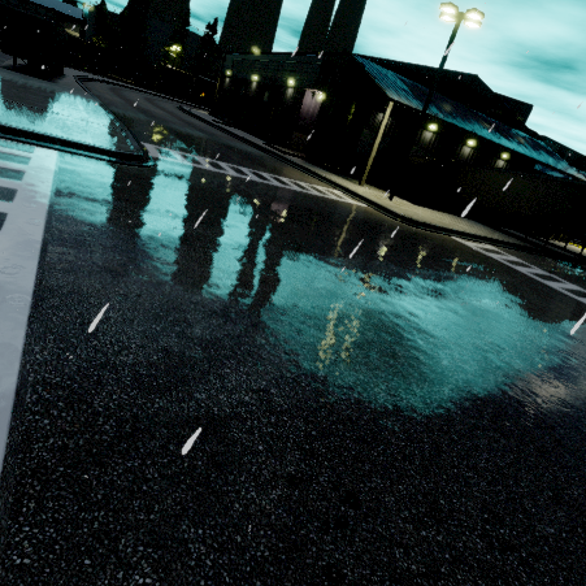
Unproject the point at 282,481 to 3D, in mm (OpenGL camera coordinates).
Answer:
(-81, -1495, -3464)

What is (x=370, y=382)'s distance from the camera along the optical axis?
5252mm

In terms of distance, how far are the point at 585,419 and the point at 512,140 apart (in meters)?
32.7

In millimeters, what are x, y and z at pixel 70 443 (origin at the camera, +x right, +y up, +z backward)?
(-1636, -1095, -3175)

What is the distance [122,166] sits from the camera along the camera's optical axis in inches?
467

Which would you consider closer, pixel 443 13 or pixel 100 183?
pixel 100 183

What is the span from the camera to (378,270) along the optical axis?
10062mm

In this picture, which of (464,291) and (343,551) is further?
(464,291)

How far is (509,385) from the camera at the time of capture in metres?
6.43

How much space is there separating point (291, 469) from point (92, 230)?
5344 millimetres

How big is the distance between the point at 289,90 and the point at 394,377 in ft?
115

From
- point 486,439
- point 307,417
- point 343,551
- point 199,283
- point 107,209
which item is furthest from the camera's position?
point 107,209

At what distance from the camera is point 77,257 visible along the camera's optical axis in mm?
5867

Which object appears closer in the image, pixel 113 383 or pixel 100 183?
pixel 113 383

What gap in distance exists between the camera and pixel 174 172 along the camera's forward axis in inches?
530

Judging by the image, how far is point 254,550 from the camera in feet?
9.46

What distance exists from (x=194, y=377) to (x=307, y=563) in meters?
2.00

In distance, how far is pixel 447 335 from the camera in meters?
7.52

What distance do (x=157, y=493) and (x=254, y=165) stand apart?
785 inches

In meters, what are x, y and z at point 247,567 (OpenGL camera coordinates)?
(-0.29, -1.72, -2.77)

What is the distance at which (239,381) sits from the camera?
4463 millimetres

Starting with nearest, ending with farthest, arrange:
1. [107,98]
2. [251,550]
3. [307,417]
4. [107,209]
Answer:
[251,550] → [307,417] → [107,209] → [107,98]

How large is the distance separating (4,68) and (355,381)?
32474 millimetres
